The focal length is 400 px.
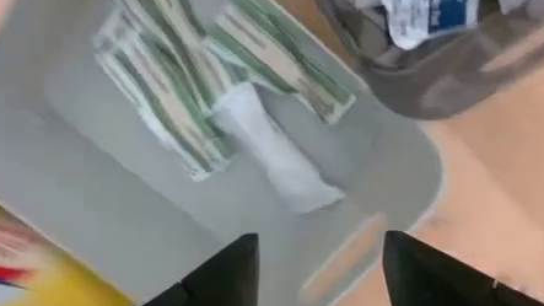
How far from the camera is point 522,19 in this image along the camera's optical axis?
19.9cm

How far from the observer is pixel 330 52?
0.693ft

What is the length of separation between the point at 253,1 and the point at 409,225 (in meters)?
0.135

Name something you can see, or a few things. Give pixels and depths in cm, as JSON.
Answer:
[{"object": "light grey tray", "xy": [71, 177], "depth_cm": 20.9}]

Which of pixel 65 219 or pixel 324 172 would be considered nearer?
pixel 65 219

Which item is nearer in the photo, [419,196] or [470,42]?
[419,196]

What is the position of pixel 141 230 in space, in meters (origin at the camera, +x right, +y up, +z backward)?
(-0.073, -0.044, -0.222)

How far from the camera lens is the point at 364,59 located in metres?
0.209

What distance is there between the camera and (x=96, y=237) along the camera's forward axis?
19.5 centimetres

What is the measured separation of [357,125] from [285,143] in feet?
0.135

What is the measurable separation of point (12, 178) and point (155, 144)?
74 millimetres

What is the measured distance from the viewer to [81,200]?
0.671ft

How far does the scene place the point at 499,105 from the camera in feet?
0.701

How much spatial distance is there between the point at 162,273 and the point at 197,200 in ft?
0.164

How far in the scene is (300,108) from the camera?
8.64 inches

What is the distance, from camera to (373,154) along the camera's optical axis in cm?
21.8

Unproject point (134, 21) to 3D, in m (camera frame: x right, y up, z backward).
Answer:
(-0.071, 0.068, -0.212)
